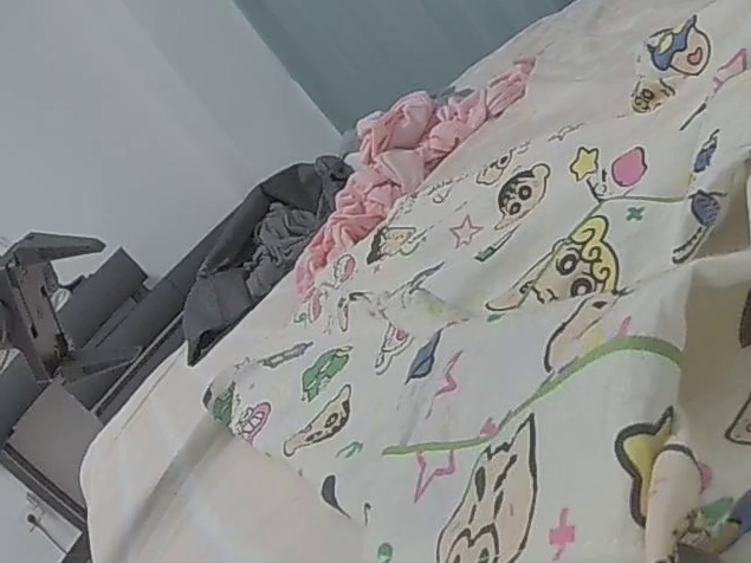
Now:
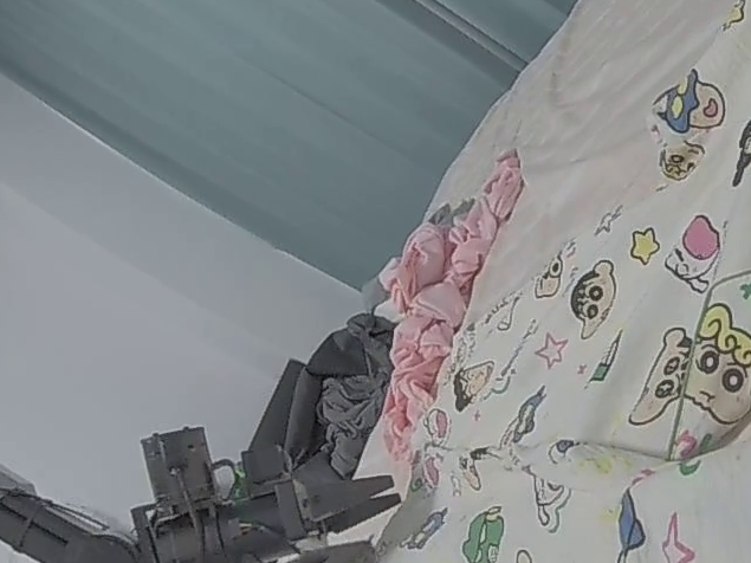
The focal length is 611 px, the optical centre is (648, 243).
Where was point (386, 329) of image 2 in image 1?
[345, 175]
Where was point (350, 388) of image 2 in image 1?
[294, 220]
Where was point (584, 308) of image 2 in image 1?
[510, 202]
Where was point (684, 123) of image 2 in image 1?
[665, 62]
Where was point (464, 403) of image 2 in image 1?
[374, 257]
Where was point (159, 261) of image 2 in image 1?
[178, 45]
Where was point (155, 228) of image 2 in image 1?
[187, 13]
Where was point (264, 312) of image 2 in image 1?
[256, 131]
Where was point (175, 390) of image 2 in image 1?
[145, 171]
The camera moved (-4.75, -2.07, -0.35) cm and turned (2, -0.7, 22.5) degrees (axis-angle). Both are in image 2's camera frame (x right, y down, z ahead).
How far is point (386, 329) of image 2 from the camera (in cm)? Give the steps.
Same point in image 1: (345, 175)
Lens distortion: too large to triangulate
Depth ≈ 92.4 cm
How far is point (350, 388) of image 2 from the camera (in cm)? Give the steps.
Same point in image 1: (294, 220)
Lens distortion: too large to triangulate
Depth ≈ 89.9 cm
